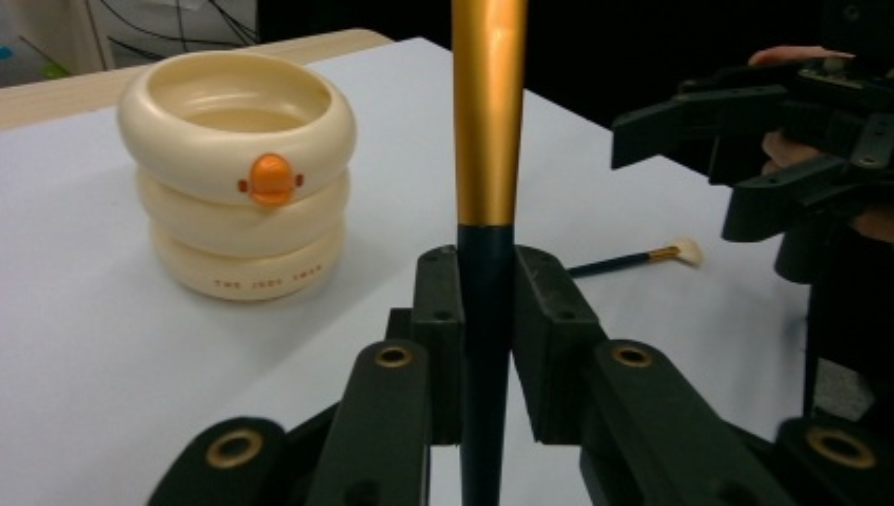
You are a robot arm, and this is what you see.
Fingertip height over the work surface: 13 cm
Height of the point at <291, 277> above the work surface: 2 cm
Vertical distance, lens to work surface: 21 cm
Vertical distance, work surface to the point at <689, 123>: 13 cm
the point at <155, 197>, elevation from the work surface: 6 cm
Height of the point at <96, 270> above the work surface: 0 cm
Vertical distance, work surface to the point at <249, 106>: 7 cm
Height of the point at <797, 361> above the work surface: 0 cm
